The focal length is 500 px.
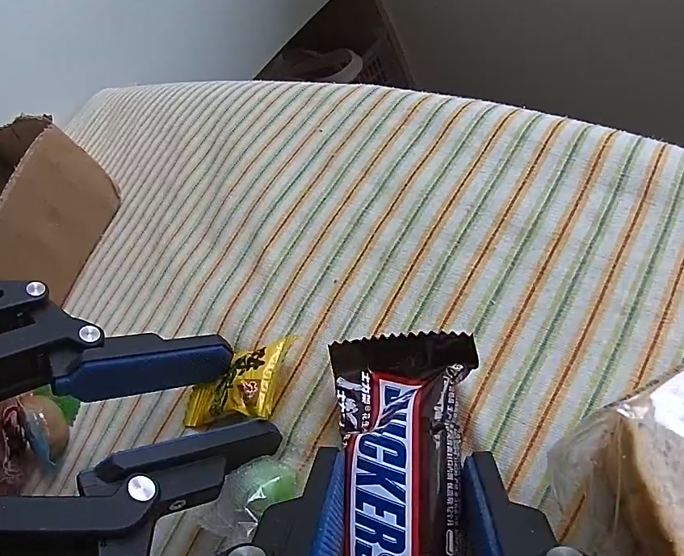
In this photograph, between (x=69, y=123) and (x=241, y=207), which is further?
(x=69, y=123)

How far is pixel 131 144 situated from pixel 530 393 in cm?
25.1

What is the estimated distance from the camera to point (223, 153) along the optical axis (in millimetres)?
213

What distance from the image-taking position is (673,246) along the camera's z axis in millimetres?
114

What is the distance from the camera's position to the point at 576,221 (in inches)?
5.12

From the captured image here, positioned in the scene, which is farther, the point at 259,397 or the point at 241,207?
the point at 241,207

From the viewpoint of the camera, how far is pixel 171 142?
240 mm

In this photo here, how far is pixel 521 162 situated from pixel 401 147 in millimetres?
43

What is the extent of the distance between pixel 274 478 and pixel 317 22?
62.9 cm

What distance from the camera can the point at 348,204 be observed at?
16.7 centimetres

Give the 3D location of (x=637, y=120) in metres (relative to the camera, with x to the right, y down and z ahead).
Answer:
(0.371, -0.218, 0.533)

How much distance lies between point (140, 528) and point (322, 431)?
0.056m

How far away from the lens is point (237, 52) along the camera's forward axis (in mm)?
469

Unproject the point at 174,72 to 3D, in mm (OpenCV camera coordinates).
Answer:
(-162, -198, 424)

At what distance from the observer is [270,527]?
0.266 feet

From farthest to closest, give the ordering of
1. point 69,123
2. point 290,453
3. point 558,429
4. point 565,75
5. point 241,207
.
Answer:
point 565,75
point 69,123
point 241,207
point 290,453
point 558,429

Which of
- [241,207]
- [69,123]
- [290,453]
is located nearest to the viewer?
[290,453]

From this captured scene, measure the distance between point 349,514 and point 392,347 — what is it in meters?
0.037

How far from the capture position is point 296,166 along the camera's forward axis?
18.7 cm

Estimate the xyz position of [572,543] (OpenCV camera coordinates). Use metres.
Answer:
(0.053, 0.061, 0.093)

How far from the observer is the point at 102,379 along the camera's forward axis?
0.131 metres

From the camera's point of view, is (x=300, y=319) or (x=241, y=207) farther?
(x=241, y=207)

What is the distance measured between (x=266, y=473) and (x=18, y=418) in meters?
0.132
